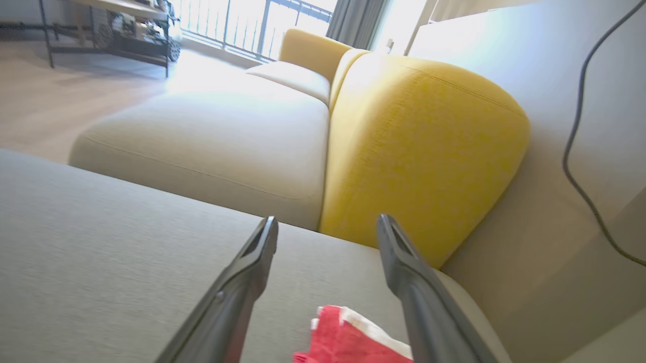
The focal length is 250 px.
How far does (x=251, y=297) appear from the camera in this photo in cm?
8.1

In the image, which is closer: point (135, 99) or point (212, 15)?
point (135, 99)

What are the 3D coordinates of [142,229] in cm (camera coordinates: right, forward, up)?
(-23.0, 31.5, -6.0)

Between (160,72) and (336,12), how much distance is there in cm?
215.5

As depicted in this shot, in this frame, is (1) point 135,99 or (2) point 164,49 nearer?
(1) point 135,99

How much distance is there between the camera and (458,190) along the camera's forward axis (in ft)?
1.511

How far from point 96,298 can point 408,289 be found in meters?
0.294

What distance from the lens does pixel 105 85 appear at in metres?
1.567

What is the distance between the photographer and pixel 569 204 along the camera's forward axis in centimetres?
34.2

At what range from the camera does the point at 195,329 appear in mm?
62

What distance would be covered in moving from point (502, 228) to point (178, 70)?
277.8 cm

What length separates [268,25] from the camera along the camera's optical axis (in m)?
3.317

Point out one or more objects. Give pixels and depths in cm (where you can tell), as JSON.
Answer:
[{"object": "dark cable", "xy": [577, 120]}, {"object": "yellow back cushion", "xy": [419, 150], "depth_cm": 44.7}]

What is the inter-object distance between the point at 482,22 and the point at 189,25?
383.4 cm

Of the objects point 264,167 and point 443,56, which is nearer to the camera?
point 264,167

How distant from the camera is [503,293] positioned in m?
0.398

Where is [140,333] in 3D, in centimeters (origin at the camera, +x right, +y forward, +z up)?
(-16.4, 21.9, -13.6)

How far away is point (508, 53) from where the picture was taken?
1.939 feet
